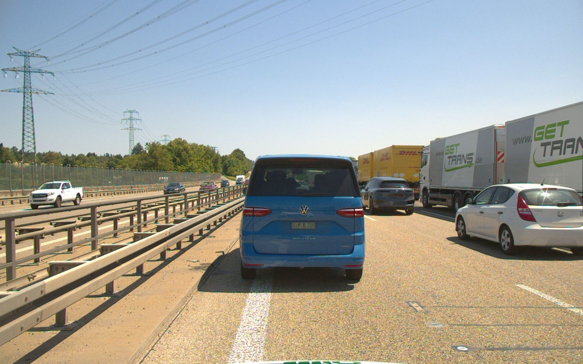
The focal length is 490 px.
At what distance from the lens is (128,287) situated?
664 centimetres

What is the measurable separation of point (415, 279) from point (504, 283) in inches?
51.9

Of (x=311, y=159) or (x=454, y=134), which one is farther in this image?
(x=454, y=134)

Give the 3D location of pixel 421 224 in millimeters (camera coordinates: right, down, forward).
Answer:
(4525, 1557, 17750)

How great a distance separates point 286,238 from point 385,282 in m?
1.73

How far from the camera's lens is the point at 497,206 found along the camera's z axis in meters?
11.2

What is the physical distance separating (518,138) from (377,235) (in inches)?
276

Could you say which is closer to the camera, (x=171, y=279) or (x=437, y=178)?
(x=171, y=279)

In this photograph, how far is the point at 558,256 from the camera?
10189 millimetres

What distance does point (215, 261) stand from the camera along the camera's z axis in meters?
8.84

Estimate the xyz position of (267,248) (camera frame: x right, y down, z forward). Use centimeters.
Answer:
(-40, 92, 687)

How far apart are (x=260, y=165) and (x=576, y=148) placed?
1078 cm

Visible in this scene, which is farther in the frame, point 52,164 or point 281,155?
point 52,164

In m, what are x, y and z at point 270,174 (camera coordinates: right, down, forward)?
(-0.43, -0.07, 8.12)

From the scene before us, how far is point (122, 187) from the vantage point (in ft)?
236

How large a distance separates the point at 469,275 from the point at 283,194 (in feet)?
11.8

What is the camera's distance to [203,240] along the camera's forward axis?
11.6 metres

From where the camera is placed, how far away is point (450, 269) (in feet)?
28.3

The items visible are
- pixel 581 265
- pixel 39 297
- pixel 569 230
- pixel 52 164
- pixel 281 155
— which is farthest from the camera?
pixel 52 164

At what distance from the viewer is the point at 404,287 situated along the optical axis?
7.14 metres

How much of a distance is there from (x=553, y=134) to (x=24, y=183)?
4412 cm

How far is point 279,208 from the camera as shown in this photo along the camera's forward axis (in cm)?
685

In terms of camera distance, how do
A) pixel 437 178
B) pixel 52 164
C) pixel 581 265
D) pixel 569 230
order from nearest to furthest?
pixel 581 265, pixel 569 230, pixel 437 178, pixel 52 164
